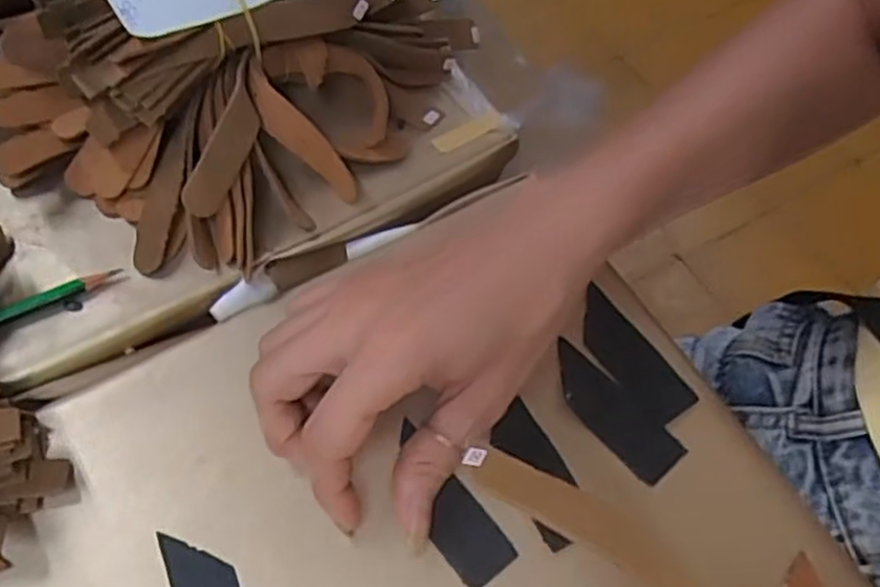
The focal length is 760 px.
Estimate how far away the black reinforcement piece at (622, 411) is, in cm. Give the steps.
Opposite edges: (557, 348), (675, 467)
Actual size ≈ 6.8 cm
Size in the image = sqrt((675 - 557)^2 + (467 - 348)^2) = 168 px
Distance from the camera = focal length * actual size / size in the image = 760 * 6.8 / 168 = 30.8 cm
